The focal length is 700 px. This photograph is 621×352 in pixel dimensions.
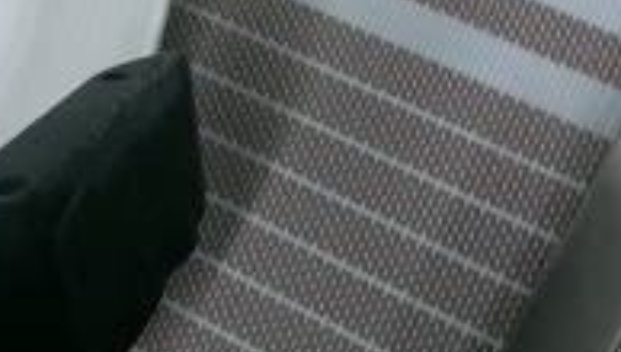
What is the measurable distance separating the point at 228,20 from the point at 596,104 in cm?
8.9

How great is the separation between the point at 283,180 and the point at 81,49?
0.165 feet

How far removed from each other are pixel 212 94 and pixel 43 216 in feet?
0.33

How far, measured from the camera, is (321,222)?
160 millimetres

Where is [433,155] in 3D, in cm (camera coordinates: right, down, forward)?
(2.8, -0.5, 15.4)

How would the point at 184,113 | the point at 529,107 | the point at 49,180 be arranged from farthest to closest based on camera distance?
the point at 529,107 → the point at 184,113 → the point at 49,180

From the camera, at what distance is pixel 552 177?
146mm

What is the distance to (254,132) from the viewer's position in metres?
0.17

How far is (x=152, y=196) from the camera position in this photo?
0.292 feet

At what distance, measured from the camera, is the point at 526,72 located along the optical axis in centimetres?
15.0

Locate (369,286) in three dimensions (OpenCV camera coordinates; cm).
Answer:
(1.4, 2.4, 15.5)

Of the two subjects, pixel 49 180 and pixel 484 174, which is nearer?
pixel 49 180

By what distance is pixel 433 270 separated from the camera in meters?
0.15

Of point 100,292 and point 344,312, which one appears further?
point 344,312

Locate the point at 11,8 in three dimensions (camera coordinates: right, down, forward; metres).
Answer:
(-0.071, -0.041, 0.179)

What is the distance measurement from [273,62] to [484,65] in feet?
0.16

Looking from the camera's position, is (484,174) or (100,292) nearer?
(100,292)

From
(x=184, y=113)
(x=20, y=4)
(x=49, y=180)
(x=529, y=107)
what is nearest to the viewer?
(x=49, y=180)

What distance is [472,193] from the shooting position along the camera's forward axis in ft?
0.49

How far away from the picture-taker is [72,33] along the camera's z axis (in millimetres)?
155

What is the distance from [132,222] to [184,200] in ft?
0.04

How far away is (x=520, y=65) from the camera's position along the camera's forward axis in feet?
0.49

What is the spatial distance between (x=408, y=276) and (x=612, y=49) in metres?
0.07
